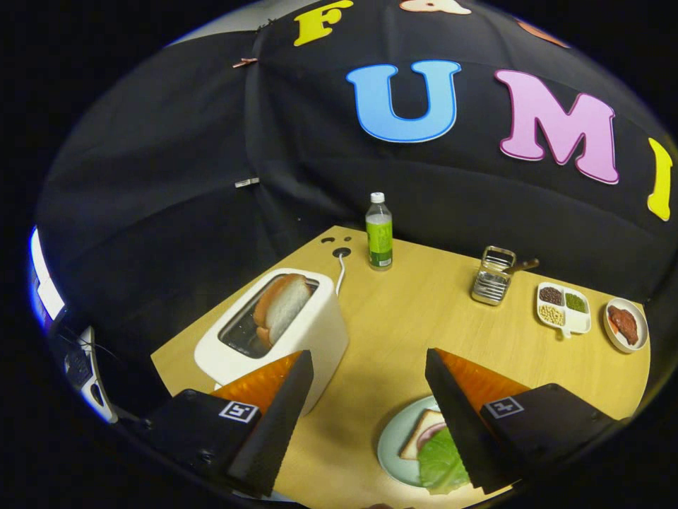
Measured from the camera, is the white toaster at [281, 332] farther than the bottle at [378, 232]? no
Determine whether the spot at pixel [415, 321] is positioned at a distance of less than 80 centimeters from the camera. yes
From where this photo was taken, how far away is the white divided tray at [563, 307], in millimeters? 323 millimeters
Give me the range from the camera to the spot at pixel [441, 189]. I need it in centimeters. 59 centimeters
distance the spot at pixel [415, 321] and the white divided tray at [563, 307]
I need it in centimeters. 37 centimeters
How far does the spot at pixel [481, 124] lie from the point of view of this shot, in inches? 16 inches
